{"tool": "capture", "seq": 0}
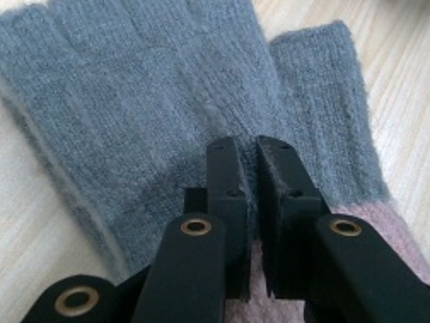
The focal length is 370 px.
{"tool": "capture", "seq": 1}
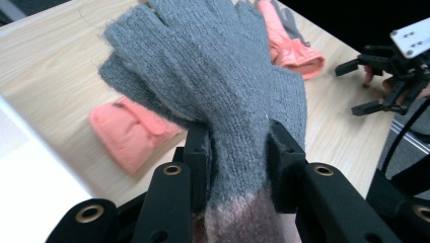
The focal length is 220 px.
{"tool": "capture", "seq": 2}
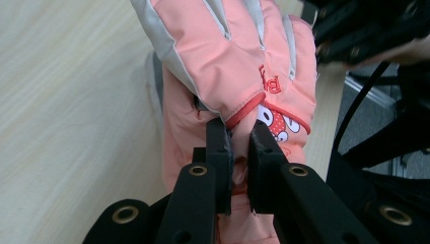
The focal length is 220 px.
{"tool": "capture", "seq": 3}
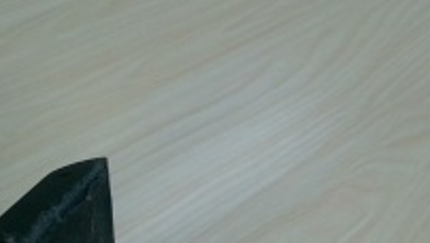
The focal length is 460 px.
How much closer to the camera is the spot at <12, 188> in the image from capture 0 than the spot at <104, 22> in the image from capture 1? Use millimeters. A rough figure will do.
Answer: 260 millimeters
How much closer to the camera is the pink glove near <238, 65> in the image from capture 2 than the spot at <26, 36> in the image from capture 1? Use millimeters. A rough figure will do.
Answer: 242 millimeters
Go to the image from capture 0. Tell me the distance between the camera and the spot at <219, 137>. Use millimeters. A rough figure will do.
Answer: 126 millimeters
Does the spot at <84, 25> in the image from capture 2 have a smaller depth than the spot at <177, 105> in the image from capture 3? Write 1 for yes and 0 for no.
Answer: 1
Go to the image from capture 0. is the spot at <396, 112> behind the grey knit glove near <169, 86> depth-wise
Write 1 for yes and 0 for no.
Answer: 1
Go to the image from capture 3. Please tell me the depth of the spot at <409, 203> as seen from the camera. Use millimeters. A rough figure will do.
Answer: 333 millimeters
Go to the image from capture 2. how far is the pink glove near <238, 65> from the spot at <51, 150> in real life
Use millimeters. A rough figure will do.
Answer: 173 millimeters
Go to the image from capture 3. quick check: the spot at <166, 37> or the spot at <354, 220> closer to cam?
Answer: the spot at <354, 220>
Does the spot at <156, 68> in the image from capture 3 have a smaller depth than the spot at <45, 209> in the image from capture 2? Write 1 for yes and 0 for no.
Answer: 0
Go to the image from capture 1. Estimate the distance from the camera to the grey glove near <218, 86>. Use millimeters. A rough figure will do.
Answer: 88 millimeters
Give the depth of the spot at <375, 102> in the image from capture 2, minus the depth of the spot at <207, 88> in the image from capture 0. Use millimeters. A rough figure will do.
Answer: 1182 millimeters
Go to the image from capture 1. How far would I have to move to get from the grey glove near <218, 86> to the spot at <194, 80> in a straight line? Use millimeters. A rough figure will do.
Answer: 10 millimeters
